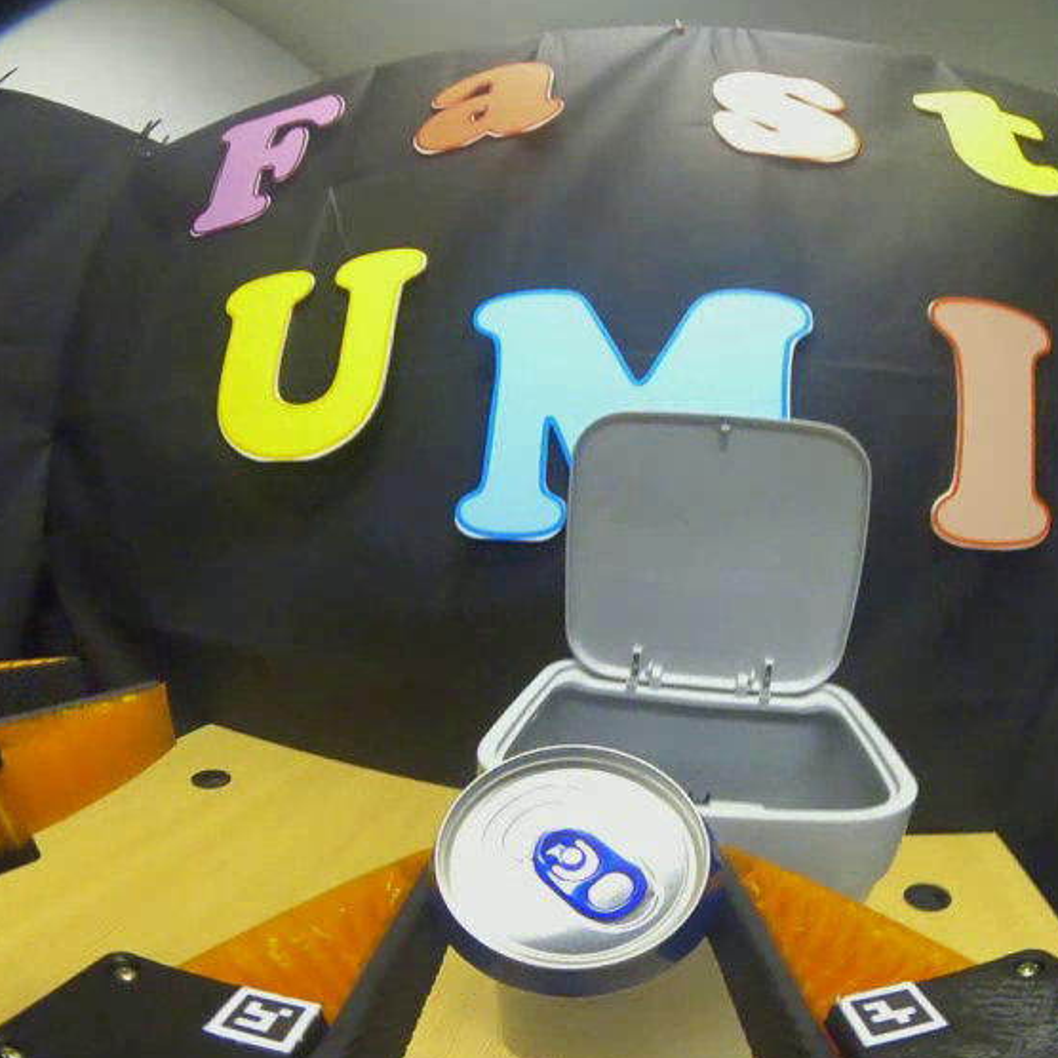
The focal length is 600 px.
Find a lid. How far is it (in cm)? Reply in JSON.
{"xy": [714, 499], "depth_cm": 36.4}
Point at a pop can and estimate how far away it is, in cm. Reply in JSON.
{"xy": [571, 851], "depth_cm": 12.3}
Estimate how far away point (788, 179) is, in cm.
49.5
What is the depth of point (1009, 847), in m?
0.570
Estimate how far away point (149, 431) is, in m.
0.710
